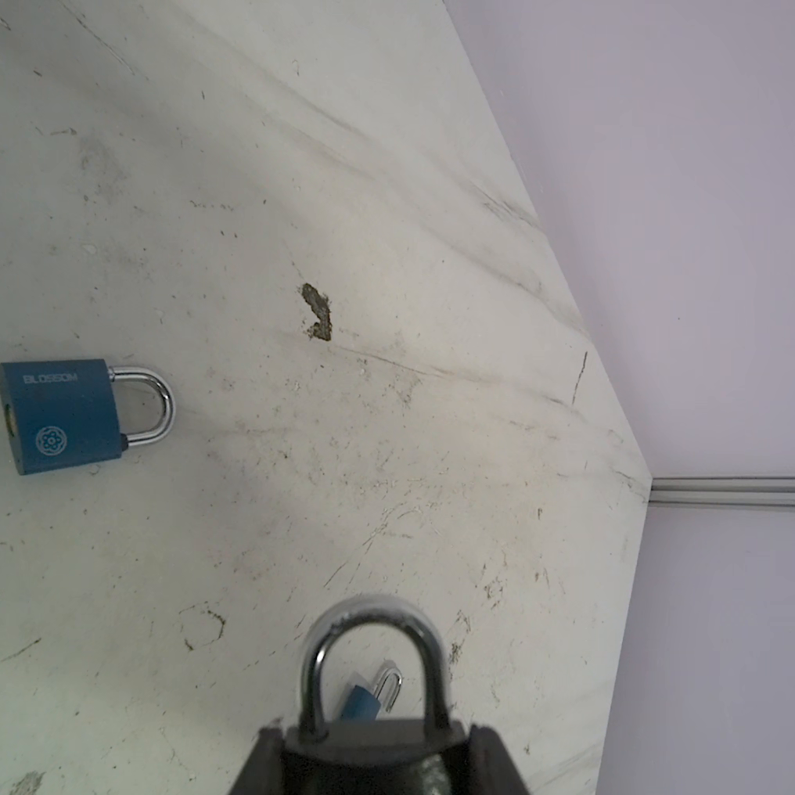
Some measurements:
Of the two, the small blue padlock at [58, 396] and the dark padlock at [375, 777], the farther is the small blue padlock.
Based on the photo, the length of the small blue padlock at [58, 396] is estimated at 2.5 in.
